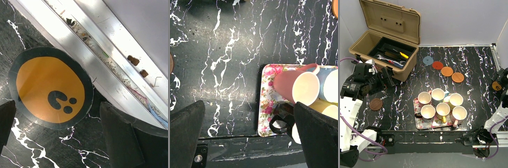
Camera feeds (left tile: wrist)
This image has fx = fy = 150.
> How far left or right should I steer the arm to line up with the aluminium rail at pixel (98, 46)?
Around 0.042 metres to the right.
> How far ahead of the fingertips is the aluminium rail at pixel (98, 46), measured along the gripper's pointing direction?
Around 0.044 metres to go.
